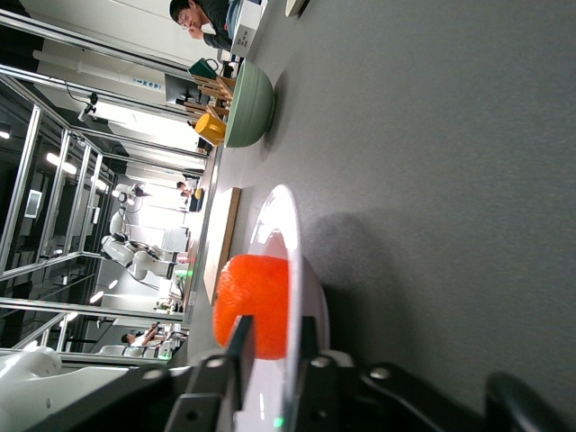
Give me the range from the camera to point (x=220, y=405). About 3.8in from the camera.
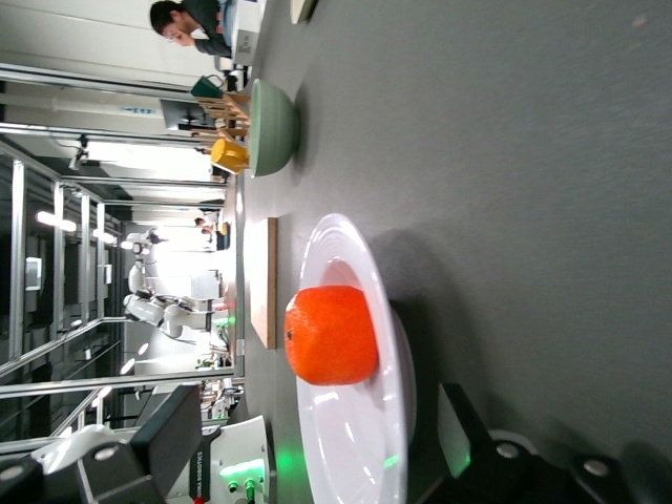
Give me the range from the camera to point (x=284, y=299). About 25.3in from the camera.
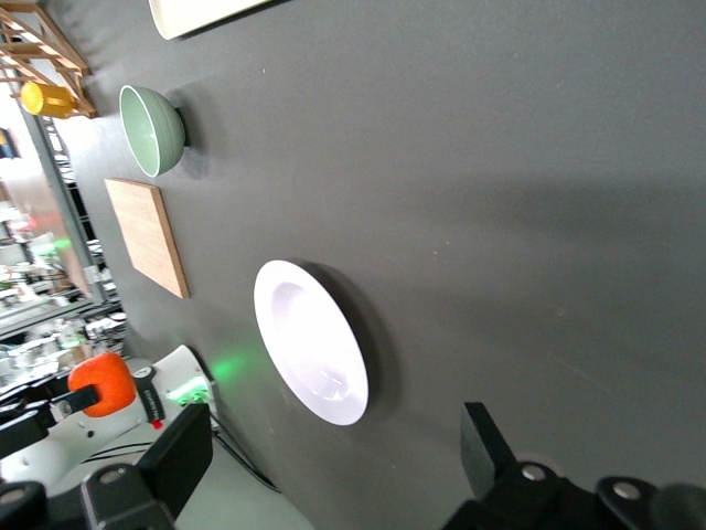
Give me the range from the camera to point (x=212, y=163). About 24.3in from the camera.
